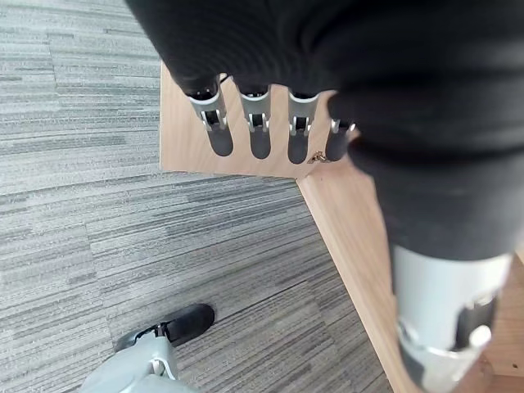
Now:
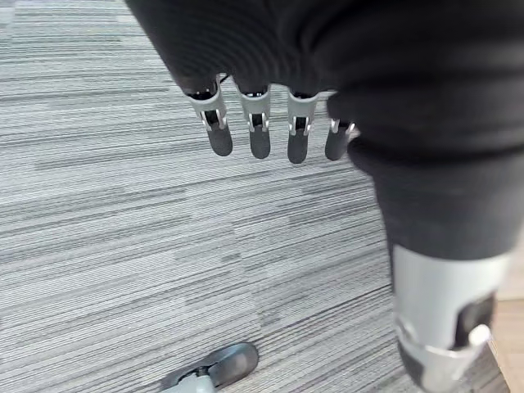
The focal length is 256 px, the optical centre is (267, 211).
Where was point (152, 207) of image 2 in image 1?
out of view
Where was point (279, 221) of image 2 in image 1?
[151, 233]
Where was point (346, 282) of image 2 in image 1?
[223, 296]
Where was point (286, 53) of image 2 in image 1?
on the gripper
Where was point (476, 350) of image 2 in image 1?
on the gripper
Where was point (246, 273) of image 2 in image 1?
[99, 295]
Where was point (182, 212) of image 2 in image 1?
[20, 227]
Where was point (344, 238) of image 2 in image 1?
[226, 249]
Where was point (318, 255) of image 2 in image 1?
[194, 269]
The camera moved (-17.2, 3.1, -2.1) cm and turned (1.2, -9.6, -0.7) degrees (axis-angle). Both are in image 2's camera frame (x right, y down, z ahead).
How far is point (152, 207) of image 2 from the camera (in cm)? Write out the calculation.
Same point in image 1: out of view, so can't triangulate
Depth ~ 51.8 cm
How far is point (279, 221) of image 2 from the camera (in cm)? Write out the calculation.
Same point in image 1: (151, 233)
Lens distortion: small
Corrected for the turn = (151, 233) rotated by (-1.2, 9.6, 0.7) degrees = (199, 236)
Disparity in x = 199 - 279 = -80 px
Pixels from centre = 199 - 267 = -68 px
Depth = (focal length * move right - pixels from centre * move ahead) / disparity = (256 * (-17.2) - (-68) * (-2.1)) / (-80) = (-4403.2 - 142.8) / (-80) = -4546 / (-80) = 56.8 cm
